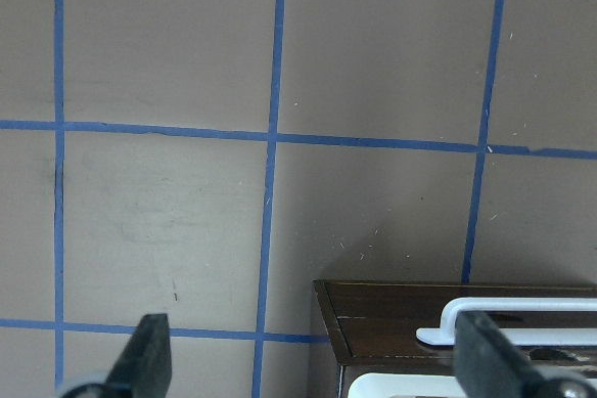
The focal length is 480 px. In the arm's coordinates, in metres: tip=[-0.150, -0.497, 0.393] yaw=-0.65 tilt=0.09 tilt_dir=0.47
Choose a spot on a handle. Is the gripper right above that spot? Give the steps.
Handle: pixel (441, 336)
Spot straight below the gripper: (283, 191)
Error right in the picture ≈ 0.128 m
Error up in the picture ≈ -0.109 m
Picture right, in the arm's axes = (cos(yaw), sin(yaw)) = (cos(-0.65), sin(-0.65)) = (0.796, -0.605)
Picture up, in the arm's axes = (-sin(yaw), cos(yaw)) = (0.605, 0.796)
Move = error right × picture right + error up × picture up = 0.128 × (0.796, -0.605) + (-0.109) × (0.605, 0.796) = (0.036, -0.164) m
Target = tip + move = (-0.150, -0.497) + (0.036, -0.164) = (-0.114, -0.661) m
Distance to move = √(0.036² + (-0.164)²) = 0.168 m
Lined up (within 0.02 m)? 0.168 ≥ 0.02, so no
